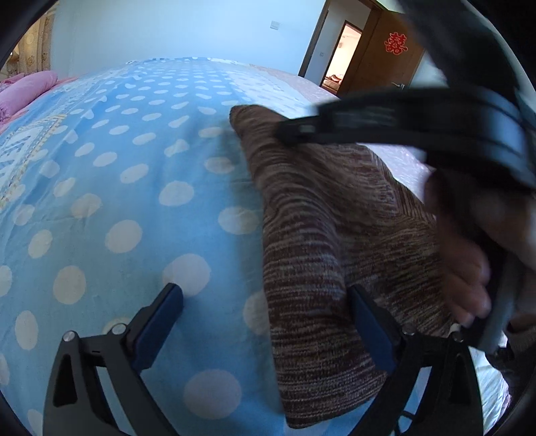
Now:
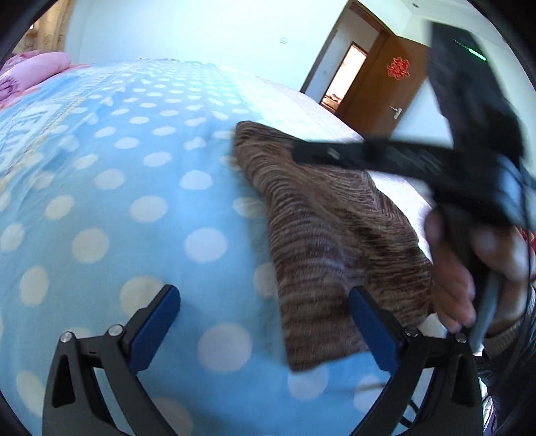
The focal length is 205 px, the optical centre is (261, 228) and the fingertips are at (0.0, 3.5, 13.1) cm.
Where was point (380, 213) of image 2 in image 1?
[399, 208]
